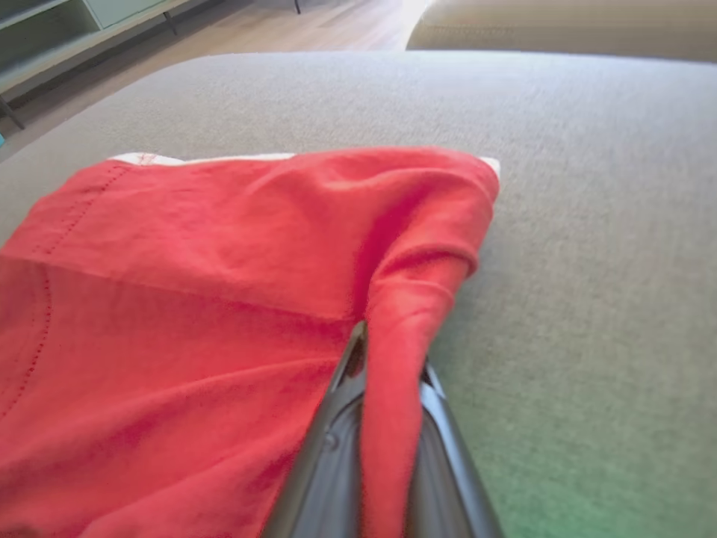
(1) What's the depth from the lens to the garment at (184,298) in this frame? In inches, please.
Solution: 4.8 in.
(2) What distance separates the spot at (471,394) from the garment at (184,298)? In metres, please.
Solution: 0.098 m.
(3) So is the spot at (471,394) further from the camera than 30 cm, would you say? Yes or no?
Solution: No.
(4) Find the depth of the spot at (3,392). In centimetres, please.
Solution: 12.5 cm.
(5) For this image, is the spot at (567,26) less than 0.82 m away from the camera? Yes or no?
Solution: Yes.
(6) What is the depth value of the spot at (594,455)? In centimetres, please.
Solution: 9.9 cm.
